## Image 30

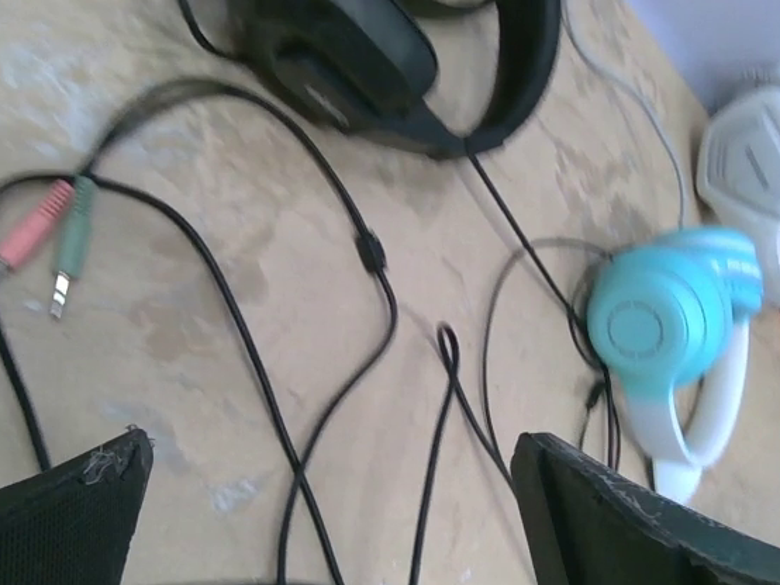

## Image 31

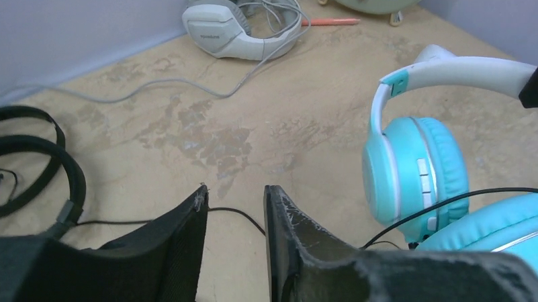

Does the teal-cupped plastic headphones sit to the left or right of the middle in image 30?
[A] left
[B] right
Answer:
B
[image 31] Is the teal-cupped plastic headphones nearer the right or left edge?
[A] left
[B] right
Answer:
B
